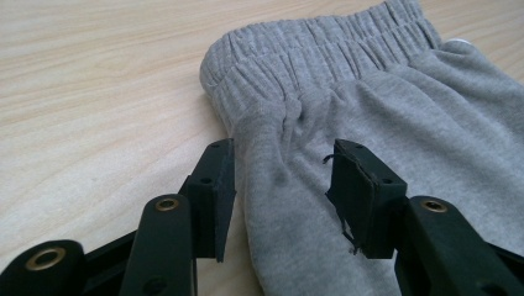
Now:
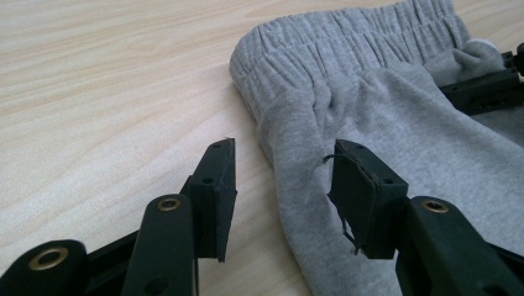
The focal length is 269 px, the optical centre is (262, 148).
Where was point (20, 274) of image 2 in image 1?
on the gripper
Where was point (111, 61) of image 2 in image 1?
[76, 80]
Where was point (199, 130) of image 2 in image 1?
[166, 159]
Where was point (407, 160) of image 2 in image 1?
hidden
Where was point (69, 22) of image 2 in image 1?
[32, 36]
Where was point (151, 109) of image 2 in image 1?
[115, 135]
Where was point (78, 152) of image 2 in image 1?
[27, 184]
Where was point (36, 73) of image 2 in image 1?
out of view
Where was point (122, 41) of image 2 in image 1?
[90, 58]
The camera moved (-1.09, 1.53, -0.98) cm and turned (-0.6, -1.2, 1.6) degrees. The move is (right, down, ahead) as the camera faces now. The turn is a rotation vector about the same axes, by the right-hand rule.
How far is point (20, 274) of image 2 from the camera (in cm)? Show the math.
Match in image 1: it moves with the camera, so can't triangulate
Depth ≈ 5.1 cm
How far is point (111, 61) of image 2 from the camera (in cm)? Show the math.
Match in image 1: (76, 80)
Lens distortion: small
With the camera's turn undone = (76, 80) rotated by (0.6, 1.2, -1.6) degrees = (82, 83)
Shift in x = 82 − 111 = -29 px
Pixels from centre = 82 − 262 = -180 px
Depth = (focal length × move right − pixels from centre × move ahead) / shift = (269 × (-1.09) − (-180) × (-0.98)) / (-29) = (-293.21 − 176.4) / (-29) = -469.61 / (-29) = 16.2 cm
